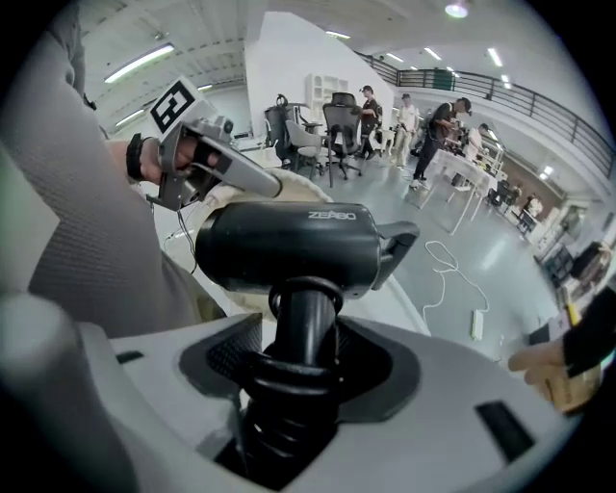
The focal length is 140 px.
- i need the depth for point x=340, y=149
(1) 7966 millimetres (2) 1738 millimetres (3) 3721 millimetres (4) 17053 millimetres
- 2
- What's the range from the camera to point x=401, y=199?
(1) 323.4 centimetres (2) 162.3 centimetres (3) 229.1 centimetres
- 2
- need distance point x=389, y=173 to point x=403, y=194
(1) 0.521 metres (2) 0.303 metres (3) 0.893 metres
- 3
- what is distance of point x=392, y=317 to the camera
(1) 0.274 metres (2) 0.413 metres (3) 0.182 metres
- 1
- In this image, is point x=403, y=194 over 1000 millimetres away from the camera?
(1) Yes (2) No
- 1
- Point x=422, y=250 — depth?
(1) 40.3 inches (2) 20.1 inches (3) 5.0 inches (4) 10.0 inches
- 1
